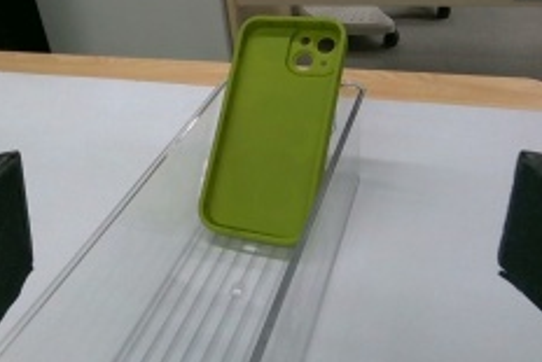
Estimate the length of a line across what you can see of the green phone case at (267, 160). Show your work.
Actual span ≈ 15.3 cm
Edges: (250, 238), (300, 17)
Apparent span = √((300 − 250)² + (238 − 17)²) = 227 px
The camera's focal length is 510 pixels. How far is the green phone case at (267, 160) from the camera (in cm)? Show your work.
Distance = focal length × actual span ÷ apparent span = 510 × 15.3 ÷ 227 = 34.4 cm
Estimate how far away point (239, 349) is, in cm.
26.1
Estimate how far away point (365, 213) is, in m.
0.332
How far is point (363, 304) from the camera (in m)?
0.274
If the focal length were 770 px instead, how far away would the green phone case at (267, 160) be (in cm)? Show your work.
Distance = focal length × actual span ÷ apparent span = 770 × 15.3 ÷ 227 = 51.9 cm
